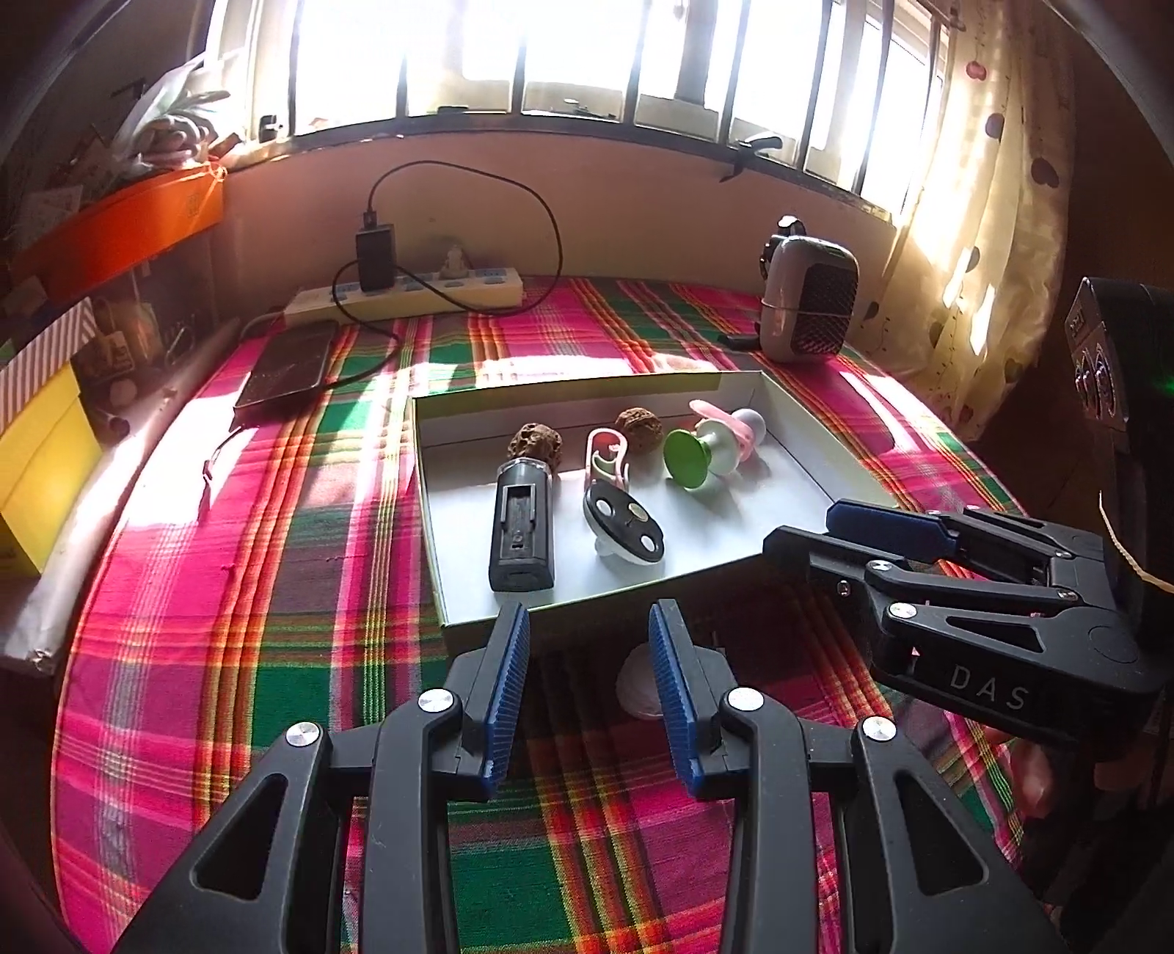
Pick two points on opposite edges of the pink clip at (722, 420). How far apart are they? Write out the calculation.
Real size: about 4.5 cm
Edges: (704, 400), (753, 453)
Size in pixels = sqrt((753 - 704)^2 + (453 - 400)^2) = 72 px
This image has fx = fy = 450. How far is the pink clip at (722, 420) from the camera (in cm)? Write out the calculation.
Distance from the camera = focal length * real size / size in pixels = 450 * 4.5 / 72 = 28.1 cm
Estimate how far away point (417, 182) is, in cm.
40.9
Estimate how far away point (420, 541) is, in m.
0.207
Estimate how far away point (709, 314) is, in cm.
50.0
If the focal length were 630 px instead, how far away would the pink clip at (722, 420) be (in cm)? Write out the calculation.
Distance from the camera = focal length * real size / size in pixels = 630 * 4.5 / 72 = 39.4 cm
